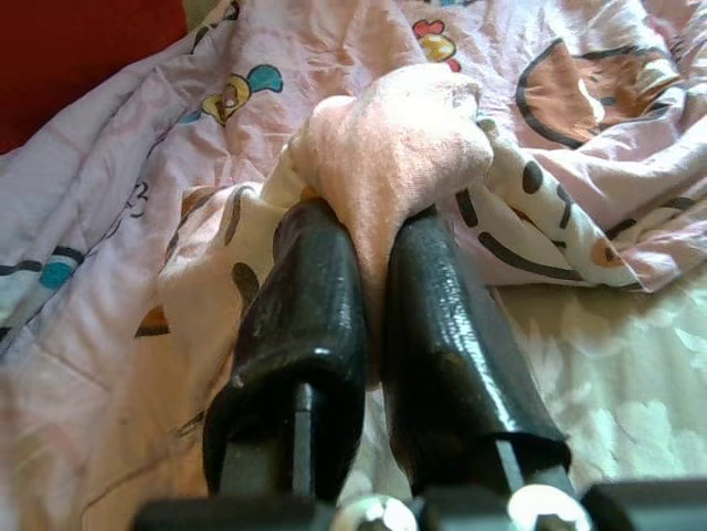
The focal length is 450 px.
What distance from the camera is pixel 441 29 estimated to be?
0.59 m

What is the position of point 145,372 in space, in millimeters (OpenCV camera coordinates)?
(-144, 77, 310)

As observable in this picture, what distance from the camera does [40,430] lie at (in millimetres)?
327

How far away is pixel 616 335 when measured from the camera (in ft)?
1.15

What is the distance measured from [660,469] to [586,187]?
20.6cm

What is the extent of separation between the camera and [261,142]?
0.48m

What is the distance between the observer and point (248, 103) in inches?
20.00

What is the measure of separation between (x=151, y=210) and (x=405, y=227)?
431mm

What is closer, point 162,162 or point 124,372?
point 124,372

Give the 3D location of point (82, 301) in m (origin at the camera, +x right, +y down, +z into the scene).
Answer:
(-0.234, 0.035, 0.385)

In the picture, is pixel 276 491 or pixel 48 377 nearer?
pixel 276 491

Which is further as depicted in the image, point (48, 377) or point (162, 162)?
point (162, 162)

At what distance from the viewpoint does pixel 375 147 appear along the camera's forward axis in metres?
0.07

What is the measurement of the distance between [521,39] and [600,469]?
1.652 feet

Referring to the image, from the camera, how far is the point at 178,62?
573mm

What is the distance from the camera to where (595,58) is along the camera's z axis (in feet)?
1.69

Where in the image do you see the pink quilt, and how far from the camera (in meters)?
[387, 145], 0.071 meters

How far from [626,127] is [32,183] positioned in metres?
0.57
